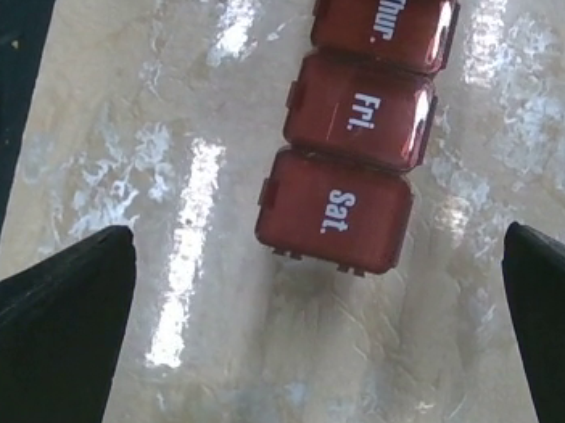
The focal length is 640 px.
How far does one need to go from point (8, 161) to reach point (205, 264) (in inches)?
3.76

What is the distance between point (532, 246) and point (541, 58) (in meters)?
0.13

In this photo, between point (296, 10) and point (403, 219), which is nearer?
point (403, 219)

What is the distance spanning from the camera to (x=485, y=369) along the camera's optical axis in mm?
229

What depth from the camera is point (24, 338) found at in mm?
99

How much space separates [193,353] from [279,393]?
0.114 feet

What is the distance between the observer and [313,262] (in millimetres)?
236

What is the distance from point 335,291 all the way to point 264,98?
77 millimetres

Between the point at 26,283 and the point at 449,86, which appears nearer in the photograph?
the point at 26,283

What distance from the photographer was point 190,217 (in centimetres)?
24.1

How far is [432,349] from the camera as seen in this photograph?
231 millimetres

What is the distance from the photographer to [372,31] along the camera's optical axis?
173 mm

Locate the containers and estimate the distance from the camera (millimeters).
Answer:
(367, 113), 168 millimeters

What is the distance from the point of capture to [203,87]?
0.24 m

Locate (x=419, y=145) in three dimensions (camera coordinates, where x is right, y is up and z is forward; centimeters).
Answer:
(3.7, 1.8, 16.8)

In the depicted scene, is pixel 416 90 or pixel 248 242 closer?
pixel 416 90

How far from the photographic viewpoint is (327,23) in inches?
6.88

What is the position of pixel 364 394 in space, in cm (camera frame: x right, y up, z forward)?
(3.0, -6.6, 23.4)
